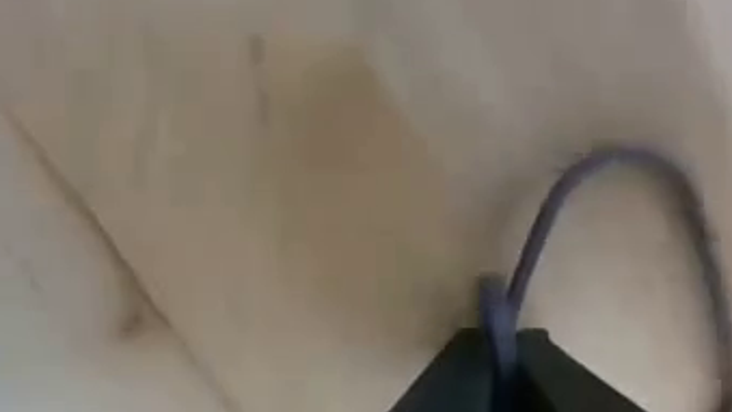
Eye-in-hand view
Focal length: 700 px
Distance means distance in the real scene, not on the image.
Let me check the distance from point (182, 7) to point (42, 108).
2.3 cm
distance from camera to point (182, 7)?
9.6 cm
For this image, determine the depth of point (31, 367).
11.0 cm
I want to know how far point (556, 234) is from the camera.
10.6 cm
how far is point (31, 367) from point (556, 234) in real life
8.2 cm
